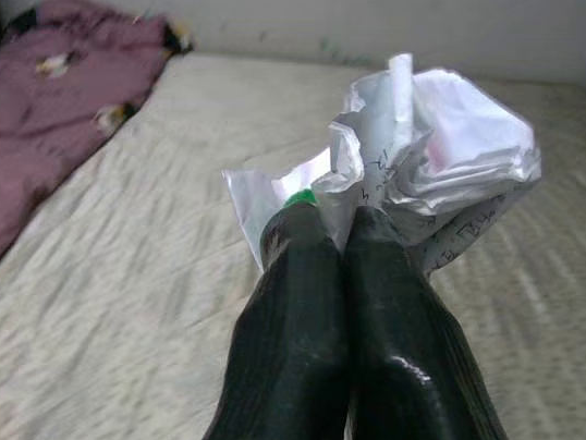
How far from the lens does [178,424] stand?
0.435 metres

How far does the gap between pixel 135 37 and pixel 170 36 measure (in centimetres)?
9.7

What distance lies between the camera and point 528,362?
515mm

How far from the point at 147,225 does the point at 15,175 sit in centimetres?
23.4

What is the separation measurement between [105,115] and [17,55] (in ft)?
1.296

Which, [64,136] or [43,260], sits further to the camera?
[64,136]

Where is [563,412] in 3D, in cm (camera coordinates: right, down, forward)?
(28.4, 20.2, 46.8)

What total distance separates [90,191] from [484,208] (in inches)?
28.65

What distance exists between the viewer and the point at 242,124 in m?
0.946

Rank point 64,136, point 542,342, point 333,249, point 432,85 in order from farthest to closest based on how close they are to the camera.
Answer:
point 64,136 > point 542,342 > point 432,85 > point 333,249

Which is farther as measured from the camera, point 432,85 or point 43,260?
point 43,260

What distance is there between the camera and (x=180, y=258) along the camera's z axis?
0.614m

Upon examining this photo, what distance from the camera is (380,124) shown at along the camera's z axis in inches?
4.14

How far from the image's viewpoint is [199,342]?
0.510m

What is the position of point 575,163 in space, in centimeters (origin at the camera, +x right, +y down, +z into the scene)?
(59.1, -11.7, 91.1)

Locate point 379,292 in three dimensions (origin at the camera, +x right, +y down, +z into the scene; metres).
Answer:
(0.013, 0.011, 0.066)

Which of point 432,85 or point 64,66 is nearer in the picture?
point 432,85

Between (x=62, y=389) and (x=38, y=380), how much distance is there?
1.16 inches

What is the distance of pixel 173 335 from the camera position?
0.514 meters

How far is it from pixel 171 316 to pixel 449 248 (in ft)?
1.552

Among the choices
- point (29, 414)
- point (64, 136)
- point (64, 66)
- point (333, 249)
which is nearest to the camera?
point (333, 249)

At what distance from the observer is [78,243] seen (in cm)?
62.9

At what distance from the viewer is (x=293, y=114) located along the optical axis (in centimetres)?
100.1
